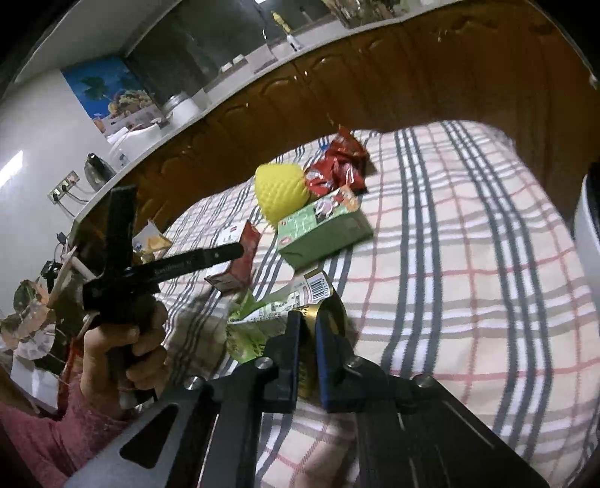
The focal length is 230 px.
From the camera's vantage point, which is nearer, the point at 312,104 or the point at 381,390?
the point at 381,390

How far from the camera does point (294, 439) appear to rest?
0.12 m

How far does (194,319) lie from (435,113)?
1.60m

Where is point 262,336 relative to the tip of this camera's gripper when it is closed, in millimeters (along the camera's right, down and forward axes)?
(-29, 14, 13)

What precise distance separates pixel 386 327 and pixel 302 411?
0.08m

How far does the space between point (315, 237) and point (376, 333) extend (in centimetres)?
10.2

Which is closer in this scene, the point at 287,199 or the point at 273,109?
the point at 287,199

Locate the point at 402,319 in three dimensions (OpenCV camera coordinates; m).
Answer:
(0.066, 0.041, 0.145)

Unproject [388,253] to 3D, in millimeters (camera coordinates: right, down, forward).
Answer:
(68, -4, 185)

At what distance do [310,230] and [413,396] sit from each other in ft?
0.54

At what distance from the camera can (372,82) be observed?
101.4 cm

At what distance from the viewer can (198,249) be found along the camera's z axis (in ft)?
0.60

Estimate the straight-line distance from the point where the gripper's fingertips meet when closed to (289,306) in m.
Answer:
0.02

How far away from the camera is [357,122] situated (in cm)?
122.8

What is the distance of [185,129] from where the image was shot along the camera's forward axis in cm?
108.4

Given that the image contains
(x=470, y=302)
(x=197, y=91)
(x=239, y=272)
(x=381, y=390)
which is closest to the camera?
(x=381, y=390)

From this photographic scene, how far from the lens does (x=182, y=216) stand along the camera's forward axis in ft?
1.95

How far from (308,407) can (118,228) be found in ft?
0.68

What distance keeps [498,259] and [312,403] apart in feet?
0.54

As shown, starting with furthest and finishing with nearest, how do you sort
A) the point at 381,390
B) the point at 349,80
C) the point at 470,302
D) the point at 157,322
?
the point at 349,80
the point at 157,322
the point at 470,302
the point at 381,390

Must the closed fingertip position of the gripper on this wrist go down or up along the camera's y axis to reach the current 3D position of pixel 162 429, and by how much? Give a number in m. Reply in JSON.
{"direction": "down", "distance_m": 0.017}

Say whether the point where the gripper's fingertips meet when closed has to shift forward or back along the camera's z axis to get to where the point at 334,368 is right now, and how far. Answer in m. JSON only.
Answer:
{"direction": "back", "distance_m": 0.053}

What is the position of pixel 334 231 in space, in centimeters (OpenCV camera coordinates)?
(2.5, -2.4, 20.5)

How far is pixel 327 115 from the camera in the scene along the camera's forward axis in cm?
121.1

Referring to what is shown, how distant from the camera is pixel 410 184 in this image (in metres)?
0.22

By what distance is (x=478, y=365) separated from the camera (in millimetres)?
91
